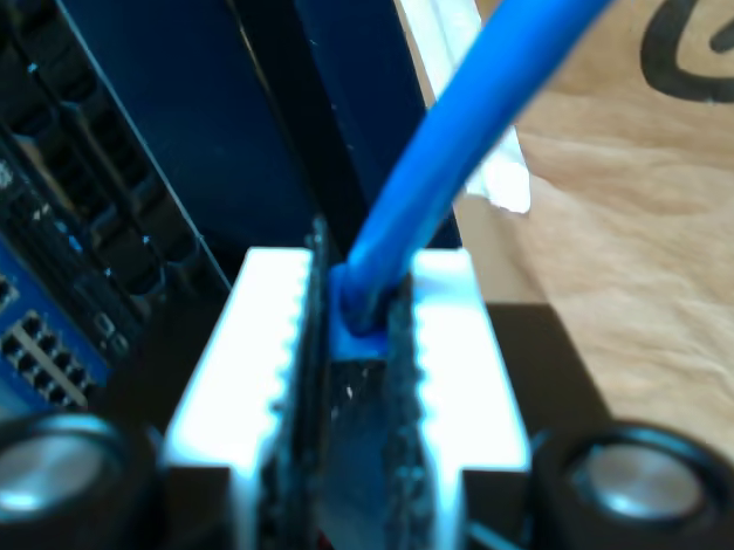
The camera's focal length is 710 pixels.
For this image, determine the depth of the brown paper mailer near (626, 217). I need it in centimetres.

35.6cm.

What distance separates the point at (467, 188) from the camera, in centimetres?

42.3cm.

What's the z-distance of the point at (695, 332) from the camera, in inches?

14.6in.

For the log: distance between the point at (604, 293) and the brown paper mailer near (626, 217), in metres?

0.052m.

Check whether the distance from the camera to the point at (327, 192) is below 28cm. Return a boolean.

False

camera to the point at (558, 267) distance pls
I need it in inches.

15.6in.

